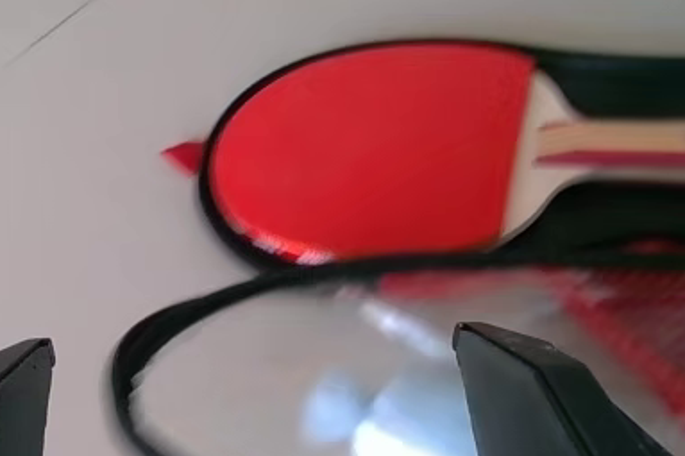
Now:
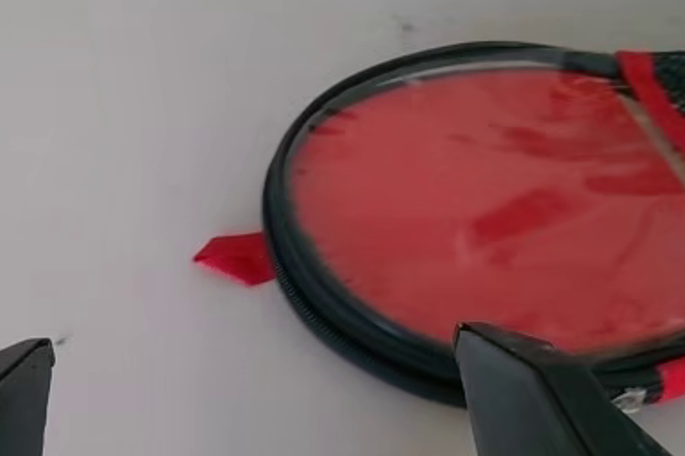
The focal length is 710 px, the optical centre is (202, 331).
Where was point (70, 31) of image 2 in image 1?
out of view
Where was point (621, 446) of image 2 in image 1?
on the gripper
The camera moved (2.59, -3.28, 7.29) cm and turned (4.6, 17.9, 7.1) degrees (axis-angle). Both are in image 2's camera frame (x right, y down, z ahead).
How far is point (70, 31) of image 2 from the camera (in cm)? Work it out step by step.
Same point in image 1: out of view, so can't triangulate
Estimated depth ≈ 41.6 cm
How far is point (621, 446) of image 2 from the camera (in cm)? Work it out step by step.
Same point in image 1: it moves with the camera, so can't triangulate
Estimated depth ≈ 8.1 cm
